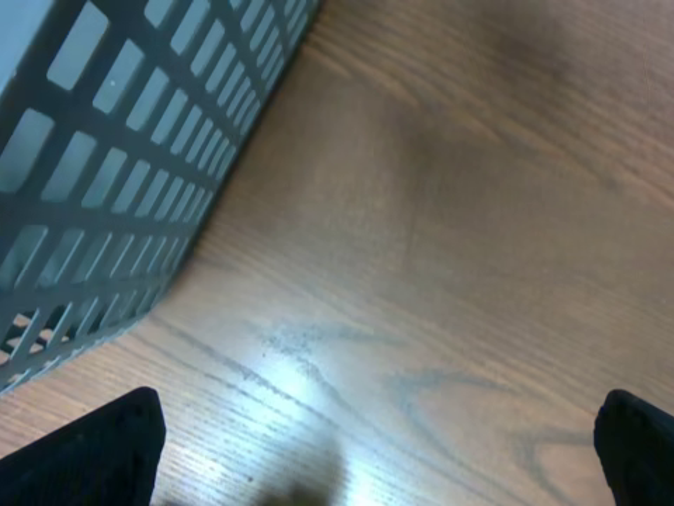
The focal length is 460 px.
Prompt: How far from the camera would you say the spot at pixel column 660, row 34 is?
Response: 0.36m.

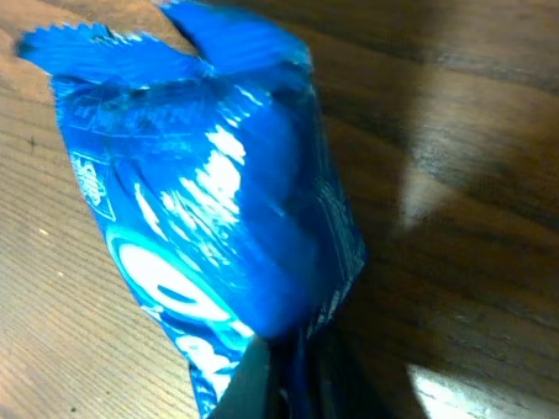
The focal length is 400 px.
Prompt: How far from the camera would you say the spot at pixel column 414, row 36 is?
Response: 0.07m.

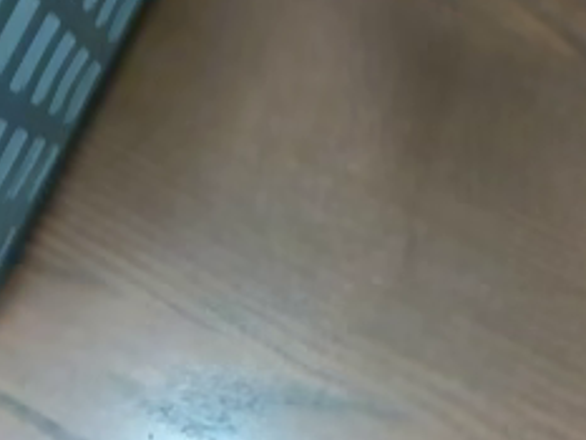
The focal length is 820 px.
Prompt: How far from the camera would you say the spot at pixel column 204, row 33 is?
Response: 0.39m.

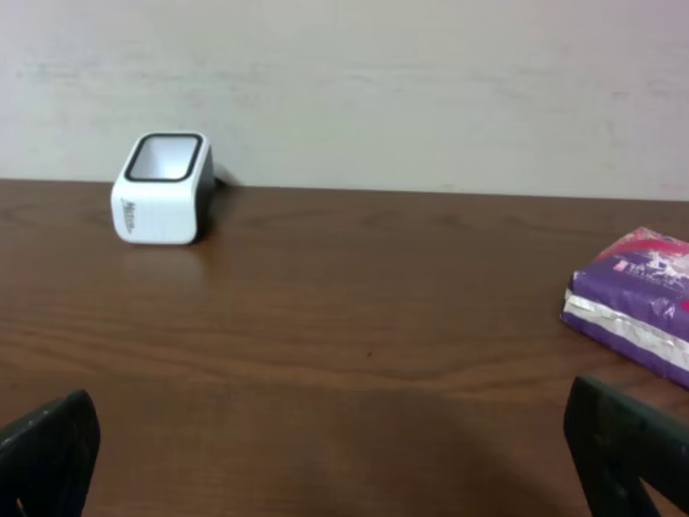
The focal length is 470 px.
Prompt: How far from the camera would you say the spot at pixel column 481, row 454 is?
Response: 0.28m.

